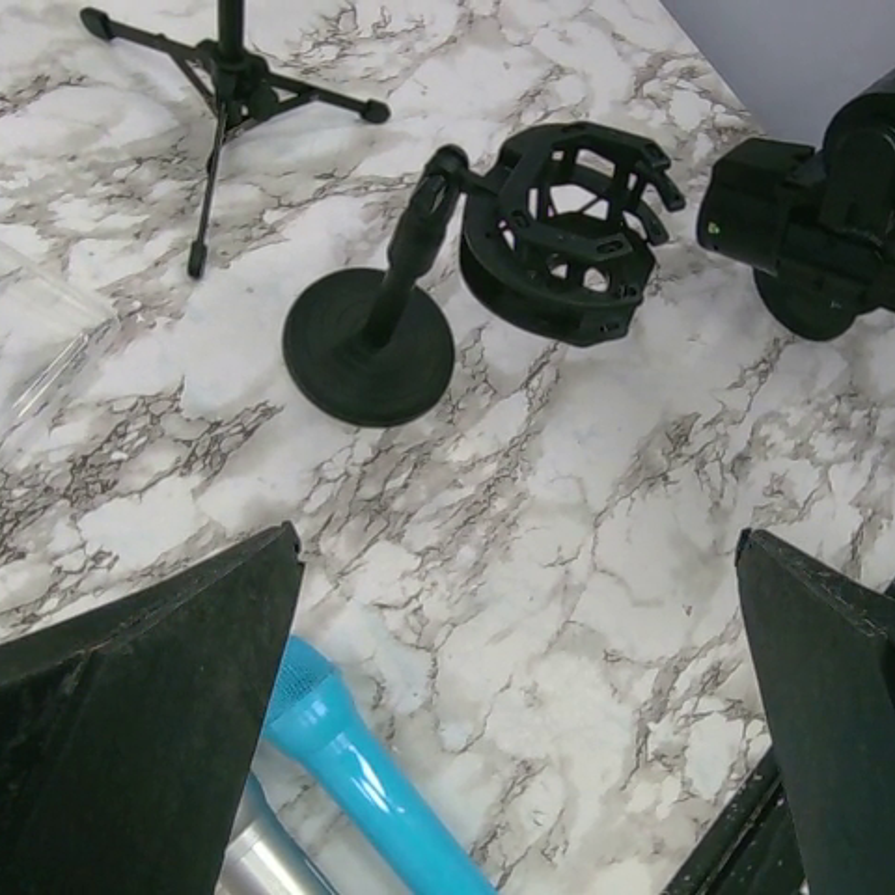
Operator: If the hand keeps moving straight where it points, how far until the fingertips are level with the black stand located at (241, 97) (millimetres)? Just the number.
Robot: 368
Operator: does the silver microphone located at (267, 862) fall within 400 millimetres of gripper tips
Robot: Yes.
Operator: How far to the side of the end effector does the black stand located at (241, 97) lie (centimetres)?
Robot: left by 18.0
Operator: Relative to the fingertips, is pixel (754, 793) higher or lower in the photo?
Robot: Lower.
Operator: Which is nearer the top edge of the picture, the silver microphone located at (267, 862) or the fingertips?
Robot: The fingertips.
